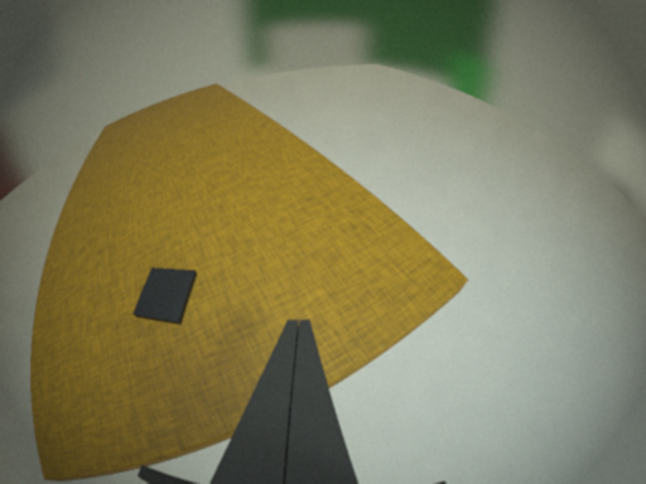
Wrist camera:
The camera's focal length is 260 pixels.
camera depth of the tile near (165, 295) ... 22.1cm.
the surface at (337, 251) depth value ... 27.0cm.
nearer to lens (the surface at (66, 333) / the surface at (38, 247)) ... The surface at (66, 333).
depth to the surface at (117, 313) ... 21.0cm.
